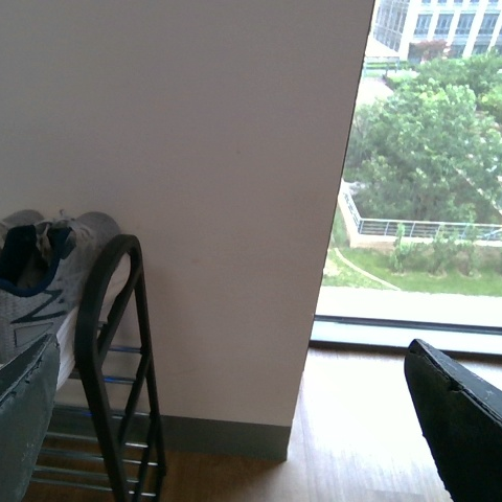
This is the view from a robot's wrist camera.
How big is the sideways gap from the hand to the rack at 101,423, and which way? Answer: 9.8 centimetres to the left
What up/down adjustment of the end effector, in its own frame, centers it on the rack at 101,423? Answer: 25.6 centimetres down
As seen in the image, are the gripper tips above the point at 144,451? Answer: yes
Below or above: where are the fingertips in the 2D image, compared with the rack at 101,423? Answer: above
